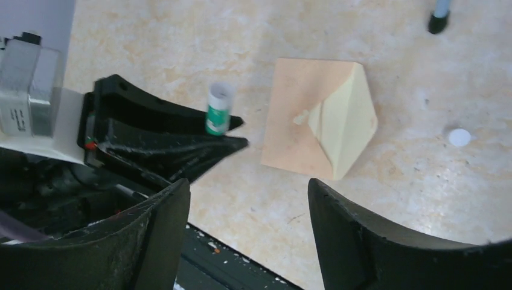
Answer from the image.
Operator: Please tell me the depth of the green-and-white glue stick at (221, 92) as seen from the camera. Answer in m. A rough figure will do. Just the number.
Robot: 0.20
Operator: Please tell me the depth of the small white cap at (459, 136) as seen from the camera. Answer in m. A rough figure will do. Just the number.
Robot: 0.28
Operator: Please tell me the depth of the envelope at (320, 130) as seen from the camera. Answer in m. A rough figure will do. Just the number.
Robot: 0.37
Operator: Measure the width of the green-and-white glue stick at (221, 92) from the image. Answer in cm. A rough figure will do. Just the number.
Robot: 2
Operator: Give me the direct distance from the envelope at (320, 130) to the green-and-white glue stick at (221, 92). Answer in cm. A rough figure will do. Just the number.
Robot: 21
